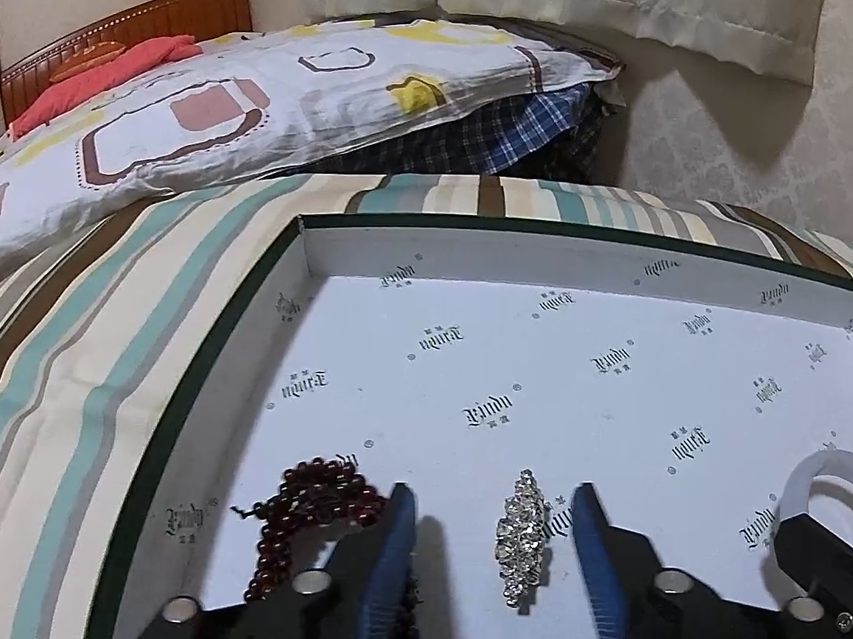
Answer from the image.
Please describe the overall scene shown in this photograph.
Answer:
A shallow white box or lid with printed lettering and a dark green rim rests on striped fabric, holding a strand of dark red beads, a sparkling ornament and part of a pale ring-shaped object. The dark jaws of a gripper extend into view from the bottom edge. Behind the box, a bed with a patterned white cover and a wooden headboard stands near a wall and a pale curtain.
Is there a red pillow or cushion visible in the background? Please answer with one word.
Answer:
Yes
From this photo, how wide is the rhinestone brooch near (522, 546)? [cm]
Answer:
The physical width of the rhinestone brooch near (522, 546) comes out to 1.5 cm.
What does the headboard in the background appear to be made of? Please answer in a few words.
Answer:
Reddish-brown wood
